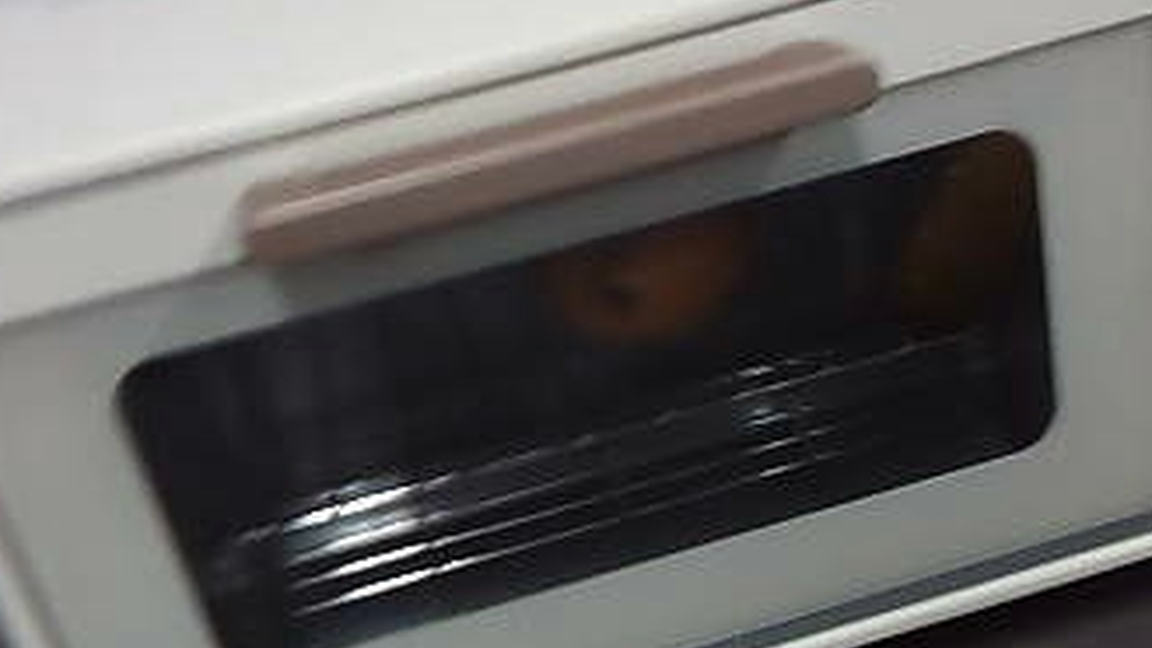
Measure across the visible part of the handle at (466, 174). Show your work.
True size: about 13.3 cm
Edge pixels: (247, 233), (873, 67)
Apparent size = sqrt((873 - 247)^2 + (233 - 67)^2) = 648 px
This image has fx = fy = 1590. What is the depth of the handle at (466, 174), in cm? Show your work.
Depth = focal length * true size / apparent size = 1590 * 13.3 / 648 = 32.6 cm
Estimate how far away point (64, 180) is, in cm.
33.5
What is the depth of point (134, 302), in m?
0.351
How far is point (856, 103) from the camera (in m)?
0.335
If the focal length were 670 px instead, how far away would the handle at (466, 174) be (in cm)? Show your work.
Depth = focal length * true size / apparent size = 670 * 13.3 / 648 = 13.8 cm
